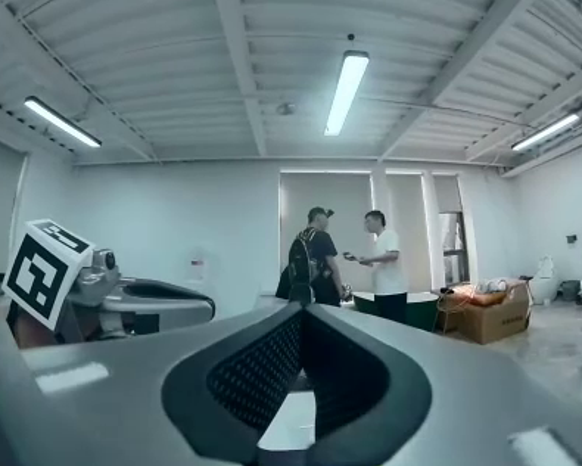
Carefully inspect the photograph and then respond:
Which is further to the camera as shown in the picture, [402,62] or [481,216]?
[481,216]

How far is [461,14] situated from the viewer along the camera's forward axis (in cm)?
86.4

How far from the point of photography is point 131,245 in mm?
3252

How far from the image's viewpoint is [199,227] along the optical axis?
3.31 meters

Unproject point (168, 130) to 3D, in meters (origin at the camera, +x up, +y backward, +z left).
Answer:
(1.363, -2.710, 1.733)

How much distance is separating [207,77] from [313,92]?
107.4 cm

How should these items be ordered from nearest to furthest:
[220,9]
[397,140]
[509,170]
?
1. [220,9]
2. [397,140]
3. [509,170]

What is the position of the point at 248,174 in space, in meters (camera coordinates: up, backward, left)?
(0.905, -3.413, 0.685)

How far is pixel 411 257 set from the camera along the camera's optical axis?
341.1 cm

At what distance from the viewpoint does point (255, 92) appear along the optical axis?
1.91 metres

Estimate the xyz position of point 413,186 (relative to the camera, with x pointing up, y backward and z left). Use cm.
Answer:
(77.7, -351.6, -215.4)

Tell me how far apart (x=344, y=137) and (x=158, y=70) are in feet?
8.23

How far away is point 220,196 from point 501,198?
5291 millimetres

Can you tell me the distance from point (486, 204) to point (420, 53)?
3.46 m

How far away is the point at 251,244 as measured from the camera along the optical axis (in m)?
3.32

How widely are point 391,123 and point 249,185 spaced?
2270mm

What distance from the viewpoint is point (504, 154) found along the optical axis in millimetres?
2977

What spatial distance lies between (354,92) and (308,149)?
1.69 m

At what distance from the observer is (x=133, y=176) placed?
11.001 feet

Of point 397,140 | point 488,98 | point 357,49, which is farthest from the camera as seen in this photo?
point 397,140

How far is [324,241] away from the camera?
207.9cm

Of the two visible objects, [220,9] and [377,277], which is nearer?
[220,9]

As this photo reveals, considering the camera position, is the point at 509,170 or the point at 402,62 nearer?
the point at 402,62
